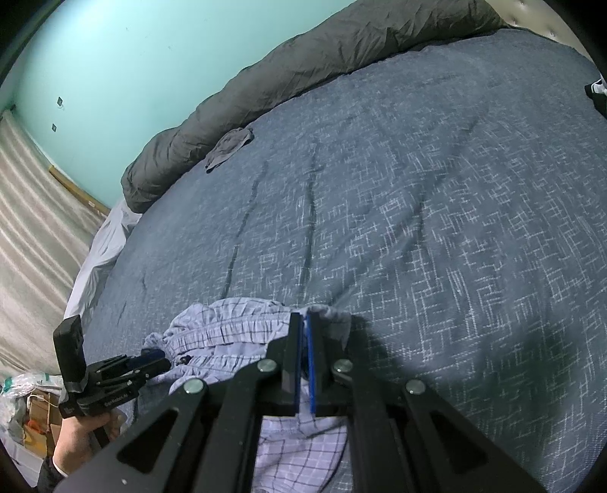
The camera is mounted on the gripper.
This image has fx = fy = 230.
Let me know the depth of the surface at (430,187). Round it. That's 7 in.
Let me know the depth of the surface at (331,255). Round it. That's 8 in.
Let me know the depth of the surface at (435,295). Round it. That's 5 in.
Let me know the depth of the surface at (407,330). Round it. That's 5 in.
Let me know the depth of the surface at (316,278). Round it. That's 8 in.
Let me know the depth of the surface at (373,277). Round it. That's 6 in.
